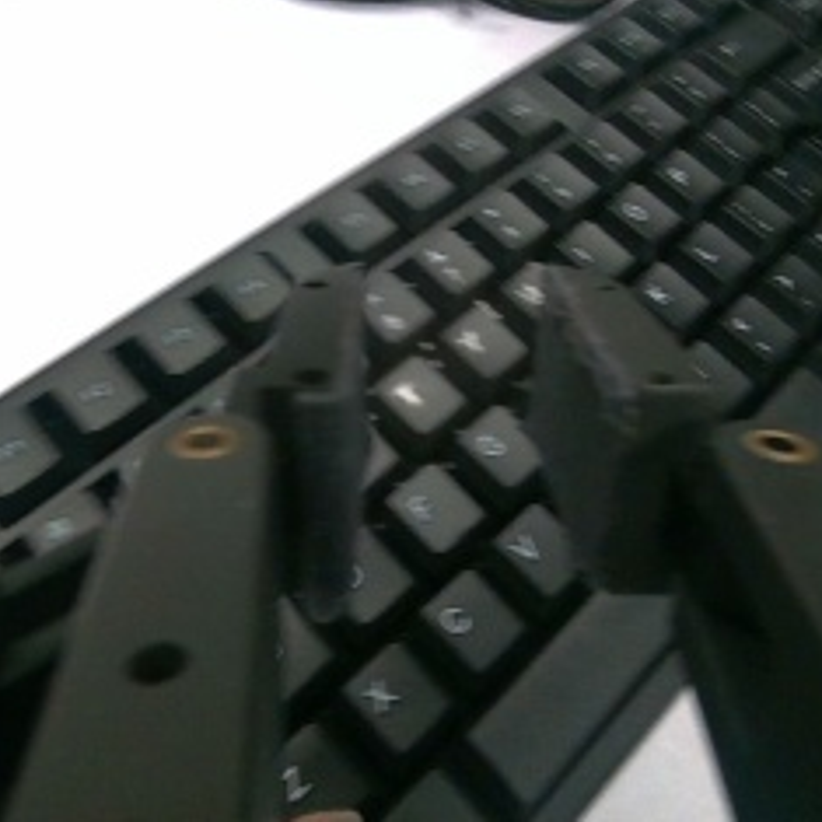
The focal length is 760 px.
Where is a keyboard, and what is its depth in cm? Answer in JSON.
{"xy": [722, 155], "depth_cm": 19.2}
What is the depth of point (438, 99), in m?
0.222
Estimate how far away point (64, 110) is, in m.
0.204
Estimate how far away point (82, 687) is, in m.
0.051
